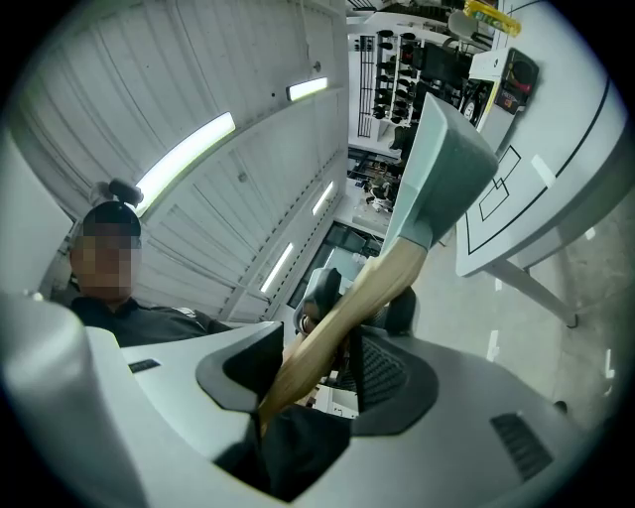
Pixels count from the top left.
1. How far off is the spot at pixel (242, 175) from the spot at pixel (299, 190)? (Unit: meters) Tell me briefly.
Somewhere around 1.7 m.
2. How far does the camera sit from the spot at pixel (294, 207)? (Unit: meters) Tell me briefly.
3.3 m.
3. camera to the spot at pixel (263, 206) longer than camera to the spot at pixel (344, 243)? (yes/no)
No.
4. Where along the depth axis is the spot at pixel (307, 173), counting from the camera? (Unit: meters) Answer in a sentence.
The depth is 3.3 m.
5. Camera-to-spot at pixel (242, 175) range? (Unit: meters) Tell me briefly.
1.9 m from the camera.
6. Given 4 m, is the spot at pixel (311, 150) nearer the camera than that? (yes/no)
Yes.
